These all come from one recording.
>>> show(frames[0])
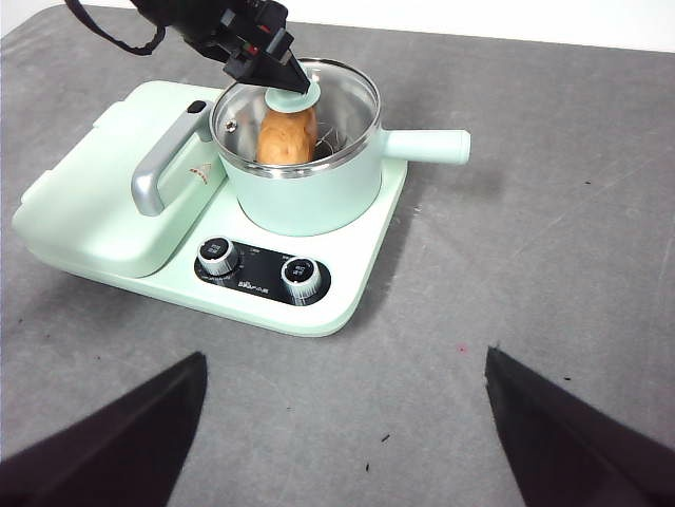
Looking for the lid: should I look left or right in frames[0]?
left
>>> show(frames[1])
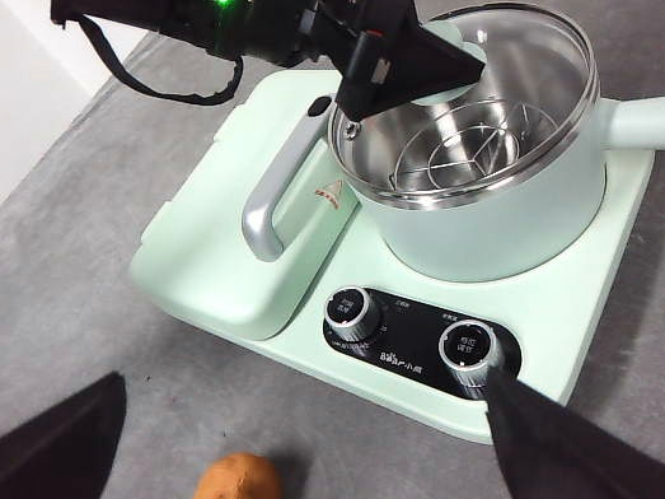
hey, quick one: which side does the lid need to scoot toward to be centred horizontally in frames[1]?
left
